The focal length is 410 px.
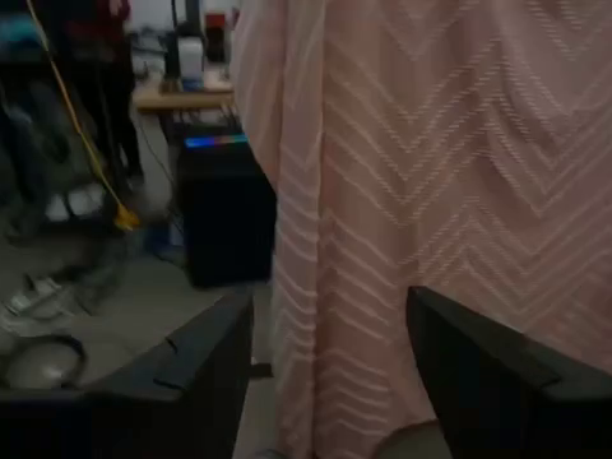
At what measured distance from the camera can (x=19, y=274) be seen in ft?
6.281

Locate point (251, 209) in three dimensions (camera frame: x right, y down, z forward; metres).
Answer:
(-0.235, -0.086, 1.788)

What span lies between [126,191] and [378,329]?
1.805 meters

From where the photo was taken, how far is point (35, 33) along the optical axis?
5.583 feet

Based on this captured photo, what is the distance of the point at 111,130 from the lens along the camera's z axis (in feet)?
7.026

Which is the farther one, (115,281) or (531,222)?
(115,281)

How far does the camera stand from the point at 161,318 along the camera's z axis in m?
1.736

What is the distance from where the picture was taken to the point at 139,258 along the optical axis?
211.0cm

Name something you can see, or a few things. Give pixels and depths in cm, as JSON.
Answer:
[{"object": "pink chevron curtain", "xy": [463, 152], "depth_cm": 83.1}]

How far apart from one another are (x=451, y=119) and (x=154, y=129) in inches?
78.66

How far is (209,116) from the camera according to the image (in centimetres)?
216.7

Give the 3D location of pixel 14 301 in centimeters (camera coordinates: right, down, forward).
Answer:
(-125.3, 31.0, 173.3)

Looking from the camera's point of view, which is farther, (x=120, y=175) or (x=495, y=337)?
(x=120, y=175)

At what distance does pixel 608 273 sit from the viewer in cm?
106.7

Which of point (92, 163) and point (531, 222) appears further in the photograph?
point (92, 163)

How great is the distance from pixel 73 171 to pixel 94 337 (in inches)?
41.37

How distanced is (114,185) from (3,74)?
2.291ft

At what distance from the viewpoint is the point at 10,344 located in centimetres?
153.5
